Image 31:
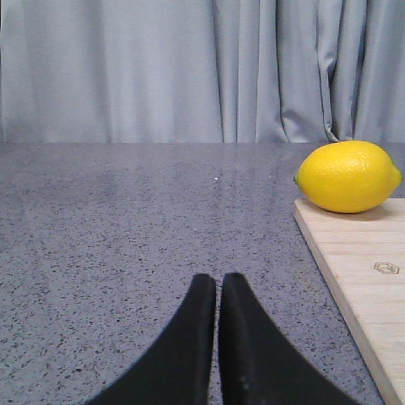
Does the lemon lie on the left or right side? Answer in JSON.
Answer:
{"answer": "right"}
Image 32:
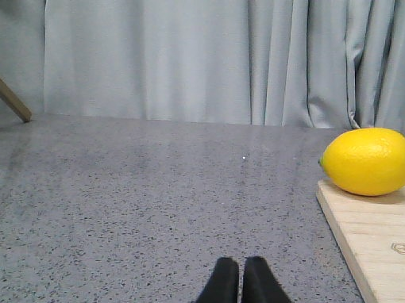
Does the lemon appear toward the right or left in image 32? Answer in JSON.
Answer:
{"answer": "right"}
